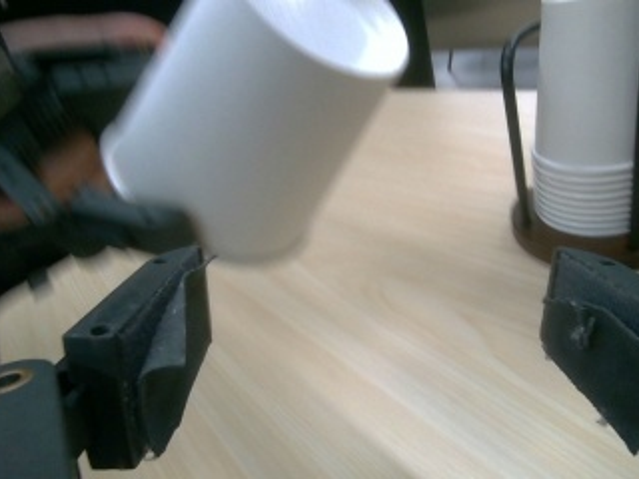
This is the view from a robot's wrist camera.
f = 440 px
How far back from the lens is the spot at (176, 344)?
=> 6.7 centimeters
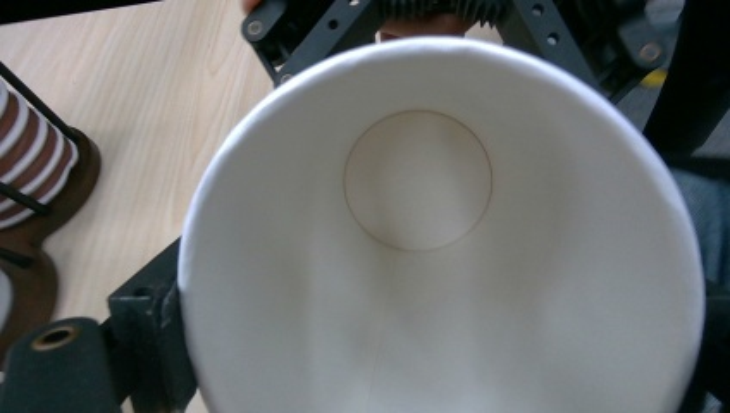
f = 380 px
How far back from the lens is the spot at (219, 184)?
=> 6.0 centimeters
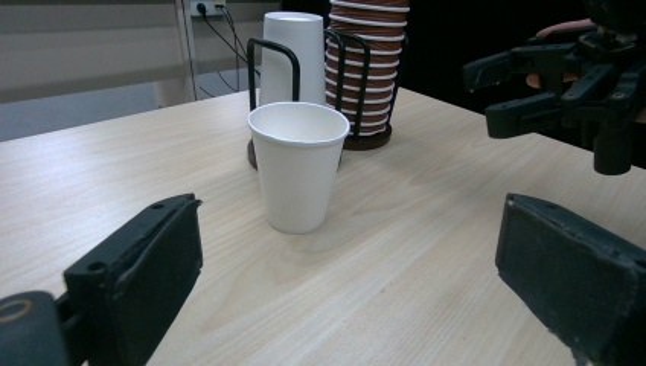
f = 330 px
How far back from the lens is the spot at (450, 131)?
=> 47.3 centimeters
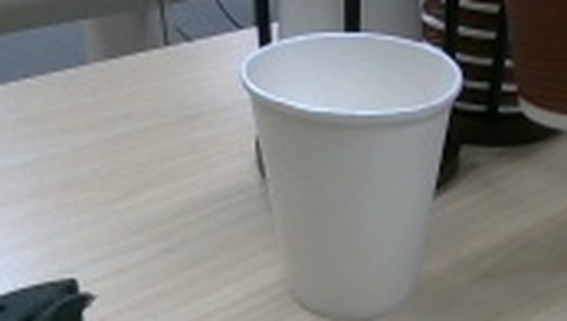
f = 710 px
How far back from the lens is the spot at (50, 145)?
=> 41.1 centimeters
